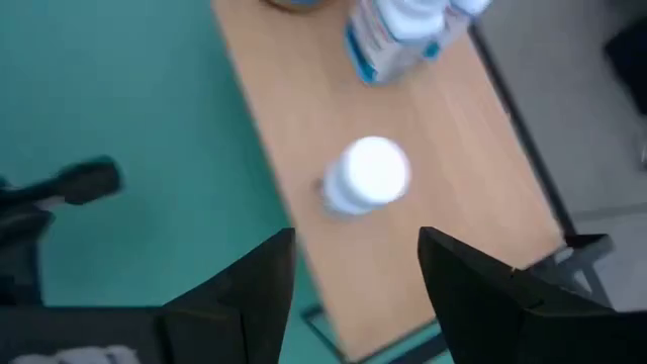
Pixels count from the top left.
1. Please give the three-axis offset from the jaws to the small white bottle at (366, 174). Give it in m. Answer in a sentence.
You'd move 0.009 metres to the right, 0.006 metres up and 0.048 metres forward.
